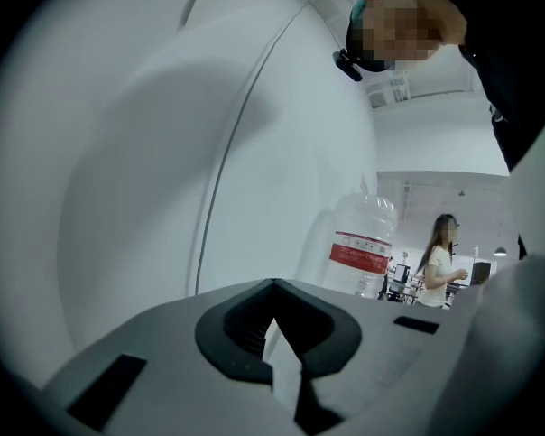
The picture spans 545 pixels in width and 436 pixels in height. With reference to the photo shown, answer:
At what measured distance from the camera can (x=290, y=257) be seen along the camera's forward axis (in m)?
0.43

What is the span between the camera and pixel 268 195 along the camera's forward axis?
0.34 m

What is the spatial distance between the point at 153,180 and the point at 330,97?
802 millimetres

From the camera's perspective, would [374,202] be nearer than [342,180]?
Yes

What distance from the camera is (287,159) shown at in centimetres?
36.9

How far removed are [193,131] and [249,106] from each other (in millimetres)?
154

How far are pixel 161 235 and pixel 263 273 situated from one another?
0.26 metres

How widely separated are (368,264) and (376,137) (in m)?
2.07

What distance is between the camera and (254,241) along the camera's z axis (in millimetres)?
328

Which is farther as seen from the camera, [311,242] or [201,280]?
[311,242]

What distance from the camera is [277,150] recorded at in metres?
0.34

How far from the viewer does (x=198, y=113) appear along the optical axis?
0.655 feet

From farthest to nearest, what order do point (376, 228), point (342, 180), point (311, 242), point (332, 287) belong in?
1. point (342, 180)
2. point (311, 242)
3. point (332, 287)
4. point (376, 228)

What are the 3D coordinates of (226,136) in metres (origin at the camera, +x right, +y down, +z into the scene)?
(-0.094, -0.167, 0.246)

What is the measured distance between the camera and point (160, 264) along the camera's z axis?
0.19 metres

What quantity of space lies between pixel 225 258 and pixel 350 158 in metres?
0.84

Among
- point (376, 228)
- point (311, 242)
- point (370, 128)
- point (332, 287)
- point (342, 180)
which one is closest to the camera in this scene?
point (376, 228)

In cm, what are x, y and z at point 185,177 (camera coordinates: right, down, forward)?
(-15.2, -7.0, 20.9)

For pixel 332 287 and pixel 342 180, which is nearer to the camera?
pixel 332 287

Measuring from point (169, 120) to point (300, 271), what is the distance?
0.56 meters

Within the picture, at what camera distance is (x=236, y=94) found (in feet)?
0.78

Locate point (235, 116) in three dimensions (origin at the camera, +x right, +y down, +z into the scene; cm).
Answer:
(-8.2, -22.0, 24.9)

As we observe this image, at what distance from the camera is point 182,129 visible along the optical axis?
0.619 ft
